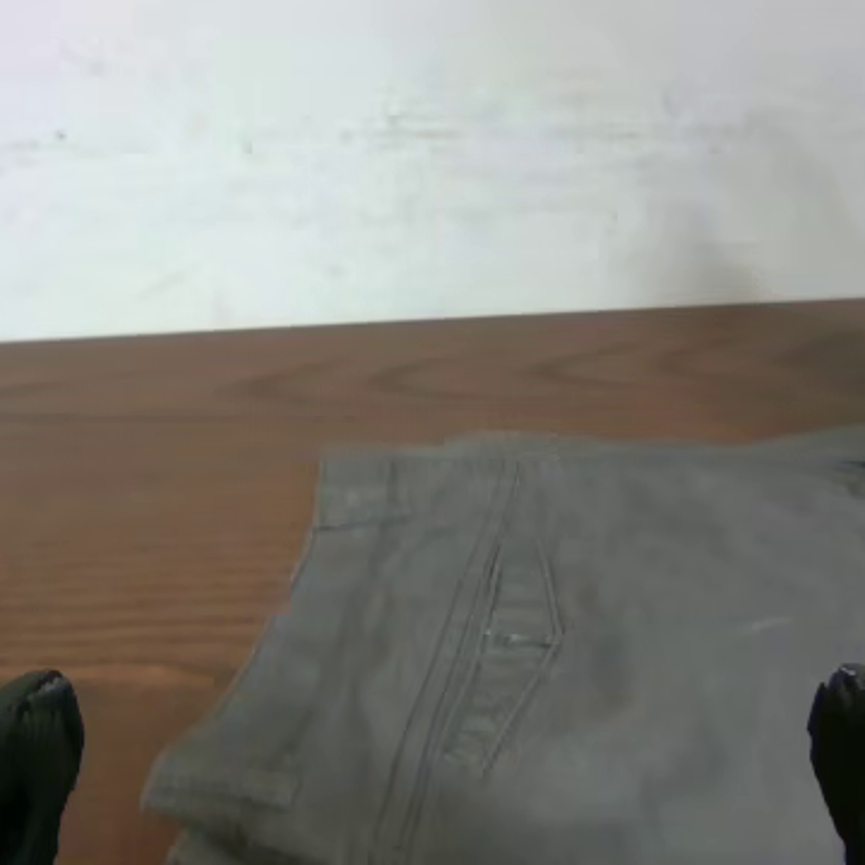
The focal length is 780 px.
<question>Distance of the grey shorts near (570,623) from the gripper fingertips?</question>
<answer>roughly 10.0 inches</answer>
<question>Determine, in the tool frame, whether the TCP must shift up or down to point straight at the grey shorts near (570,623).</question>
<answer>down</answer>
